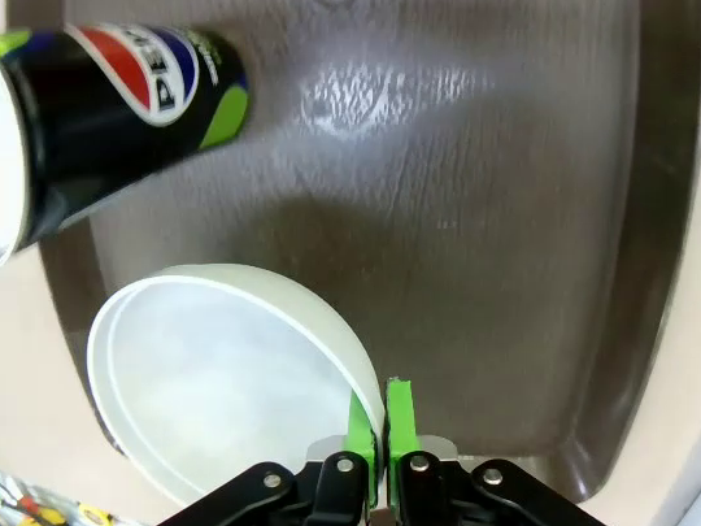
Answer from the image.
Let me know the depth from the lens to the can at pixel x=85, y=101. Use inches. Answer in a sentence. The distance from the camera to the can at pixel x=85, y=101 is 3.4 inches.
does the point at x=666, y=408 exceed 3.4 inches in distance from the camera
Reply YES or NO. YES
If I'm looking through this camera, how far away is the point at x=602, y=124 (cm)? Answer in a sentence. The depth of the point at x=602, y=124 is 15.6 centimeters.
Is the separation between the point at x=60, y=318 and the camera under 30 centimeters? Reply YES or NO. YES
